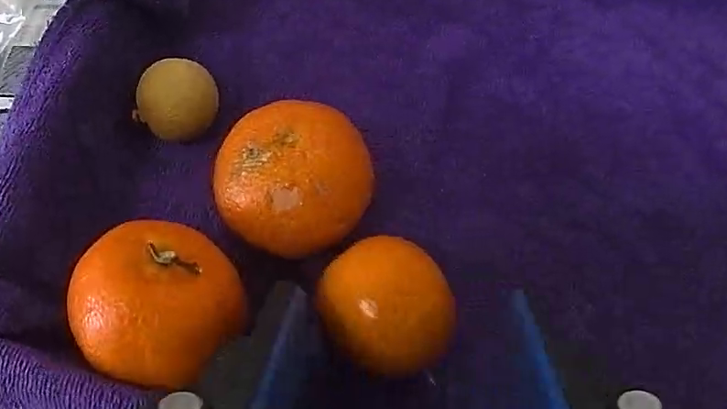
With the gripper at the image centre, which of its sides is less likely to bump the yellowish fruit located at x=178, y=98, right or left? right
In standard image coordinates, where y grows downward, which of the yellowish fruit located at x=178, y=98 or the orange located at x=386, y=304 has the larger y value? the orange
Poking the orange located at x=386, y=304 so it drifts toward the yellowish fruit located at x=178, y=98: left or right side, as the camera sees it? right
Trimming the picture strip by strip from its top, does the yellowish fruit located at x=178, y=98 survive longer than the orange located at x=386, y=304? no
